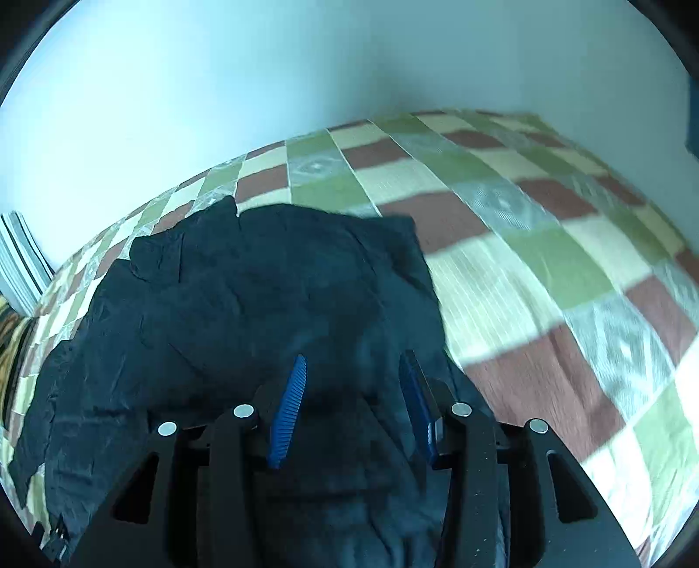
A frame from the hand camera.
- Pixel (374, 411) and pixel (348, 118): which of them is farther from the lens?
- That's pixel (348, 118).
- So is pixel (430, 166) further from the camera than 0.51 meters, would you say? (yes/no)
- No.
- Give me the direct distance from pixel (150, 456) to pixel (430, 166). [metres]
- Around 0.390 meters.
